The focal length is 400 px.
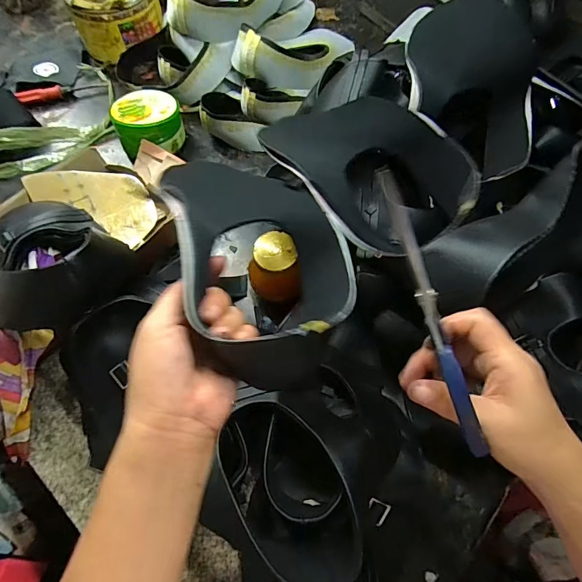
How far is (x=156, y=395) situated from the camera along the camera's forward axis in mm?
236

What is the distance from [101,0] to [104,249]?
1.665 ft

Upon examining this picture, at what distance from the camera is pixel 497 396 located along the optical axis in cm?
25.4

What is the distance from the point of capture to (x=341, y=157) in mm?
458

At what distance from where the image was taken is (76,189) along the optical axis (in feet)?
1.74

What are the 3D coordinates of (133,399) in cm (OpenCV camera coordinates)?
(-9.4, 6.5, 23.9)

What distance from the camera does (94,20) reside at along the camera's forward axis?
2.129 ft

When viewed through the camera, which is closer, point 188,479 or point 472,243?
point 188,479

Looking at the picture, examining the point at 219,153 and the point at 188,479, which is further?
the point at 219,153

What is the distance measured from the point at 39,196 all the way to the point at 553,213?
0.58m

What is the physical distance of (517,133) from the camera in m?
0.51

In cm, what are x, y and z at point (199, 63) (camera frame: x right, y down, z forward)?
(-15.1, -37.4, 65.4)

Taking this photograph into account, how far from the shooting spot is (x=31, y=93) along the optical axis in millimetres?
671

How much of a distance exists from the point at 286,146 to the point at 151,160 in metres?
0.24

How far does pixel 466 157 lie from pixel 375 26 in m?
0.53

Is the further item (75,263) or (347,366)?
(347,366)

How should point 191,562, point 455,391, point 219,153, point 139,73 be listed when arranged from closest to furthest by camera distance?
1. point 455,391
2. point 191,562
3. point 219,153
4. point 139,73

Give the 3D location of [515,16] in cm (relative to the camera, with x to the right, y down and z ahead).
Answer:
(25.7, -31.4, 45.6)

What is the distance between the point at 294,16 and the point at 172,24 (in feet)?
0.81

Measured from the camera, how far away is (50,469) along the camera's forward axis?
1.415 ft

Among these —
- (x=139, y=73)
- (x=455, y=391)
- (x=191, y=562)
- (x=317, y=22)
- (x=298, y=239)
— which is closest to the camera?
(x=455, y=391)

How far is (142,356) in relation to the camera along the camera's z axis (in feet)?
0.80

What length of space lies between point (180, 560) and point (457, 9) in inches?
23.61
